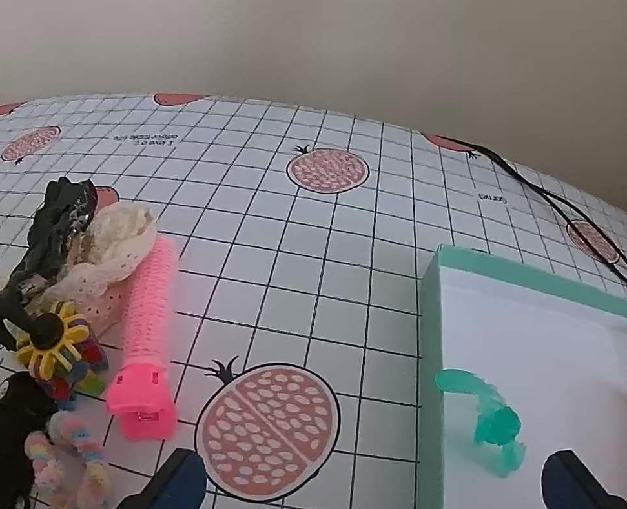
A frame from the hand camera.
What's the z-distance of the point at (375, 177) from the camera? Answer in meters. 0.313
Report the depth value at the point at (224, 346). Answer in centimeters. 19.0
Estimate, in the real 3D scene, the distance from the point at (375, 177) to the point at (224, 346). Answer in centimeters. 18.7
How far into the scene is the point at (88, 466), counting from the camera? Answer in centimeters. 11.4
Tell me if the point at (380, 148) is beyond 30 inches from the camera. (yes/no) no
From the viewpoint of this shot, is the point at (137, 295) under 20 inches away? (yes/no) yes
